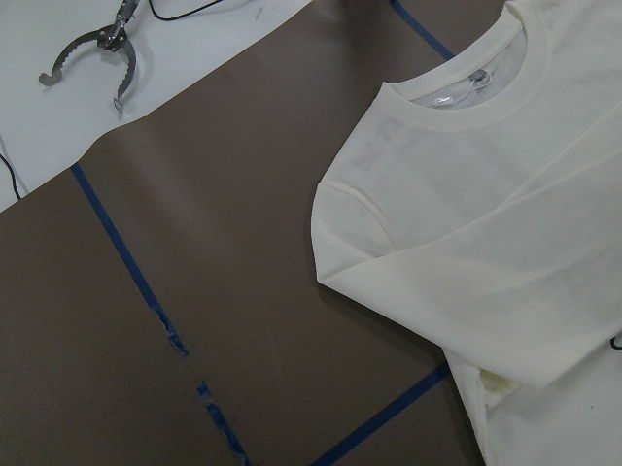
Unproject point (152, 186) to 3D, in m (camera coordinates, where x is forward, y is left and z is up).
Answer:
(0.479, 0.169, 0.052)

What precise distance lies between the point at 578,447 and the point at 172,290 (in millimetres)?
371

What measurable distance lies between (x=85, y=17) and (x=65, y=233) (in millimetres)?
430

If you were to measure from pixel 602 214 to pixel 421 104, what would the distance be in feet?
0.650

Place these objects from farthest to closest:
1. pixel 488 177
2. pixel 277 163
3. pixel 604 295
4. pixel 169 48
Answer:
1. pixel 169 48
2. pixel 277 163
3. pixel 488 177
4. pixel 604 295

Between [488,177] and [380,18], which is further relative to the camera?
[380,18]

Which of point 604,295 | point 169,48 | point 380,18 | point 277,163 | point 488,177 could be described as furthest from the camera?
point 169,48

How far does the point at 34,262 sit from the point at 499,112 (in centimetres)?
50.0

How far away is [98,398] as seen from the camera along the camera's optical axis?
0.415m

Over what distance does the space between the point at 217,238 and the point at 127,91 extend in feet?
1.119

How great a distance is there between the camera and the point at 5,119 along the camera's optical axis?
0.669 metres

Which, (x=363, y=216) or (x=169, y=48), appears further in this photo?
(x=169, y=48)

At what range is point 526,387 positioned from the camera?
368mm

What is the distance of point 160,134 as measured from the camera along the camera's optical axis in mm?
499

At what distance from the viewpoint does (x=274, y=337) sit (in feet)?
1.350

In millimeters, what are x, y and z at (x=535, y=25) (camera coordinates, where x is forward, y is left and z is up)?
(480, -239, 224)

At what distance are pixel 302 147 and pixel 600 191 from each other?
0.284 m

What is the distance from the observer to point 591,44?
0.465 metres

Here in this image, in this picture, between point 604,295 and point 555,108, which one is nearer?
point 604,295

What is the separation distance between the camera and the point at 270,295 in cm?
42.5

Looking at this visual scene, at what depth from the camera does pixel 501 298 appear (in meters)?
0.393

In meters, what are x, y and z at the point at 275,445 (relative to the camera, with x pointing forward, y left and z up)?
(0.382, 0.030, -0.177)

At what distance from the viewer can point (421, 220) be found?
0.428 metres
